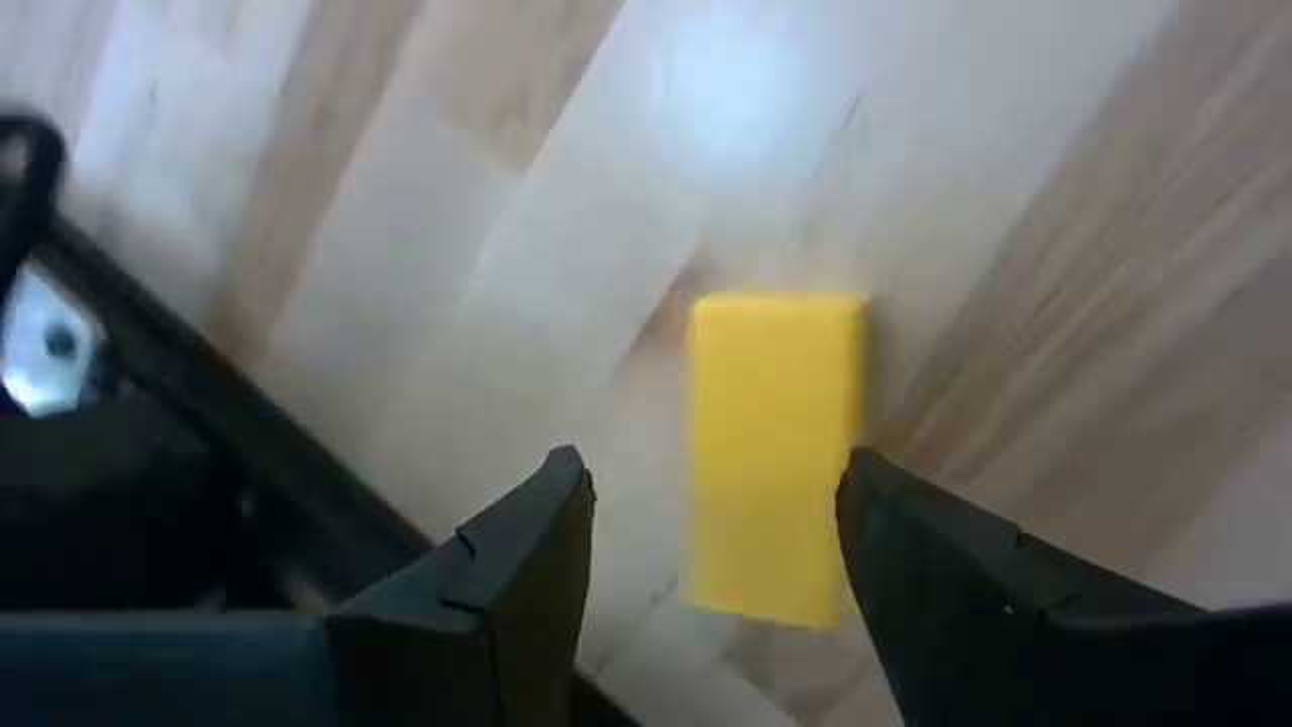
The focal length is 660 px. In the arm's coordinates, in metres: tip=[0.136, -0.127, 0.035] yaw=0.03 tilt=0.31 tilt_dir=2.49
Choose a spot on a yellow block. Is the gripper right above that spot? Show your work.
Yellow block: at (778, 342)
Going straight down, the gripper lands at: (730, 446)
Offset right in the image ≈ 0.009 m
Offset up in the image ≈ 0.022 m
Image right, in the arm's axes = (cos(yaw), sin(yaw)) = (cos(0.03), sin(0.03)) = (1.000, 0.030)
Image up, in the arm's axes = (-sin(yaw), cos(yaw)) = (-0.030, 1.000)
Move = offset right × image right + offset up × image up = 0.009 × (1.000, 0.030) + 0.022 × (-0.030, 1.000) = (0.008, 0.022) m
Target = tip + move = (0.136, -0.127) + (0.008, 0.022) = (0.144, -0.105) m
Distance to move = √(0.008² + 0.022²) = 0.023 m
Lined up (within 0.02 m)? 0.023 ≥ 0.02, so no
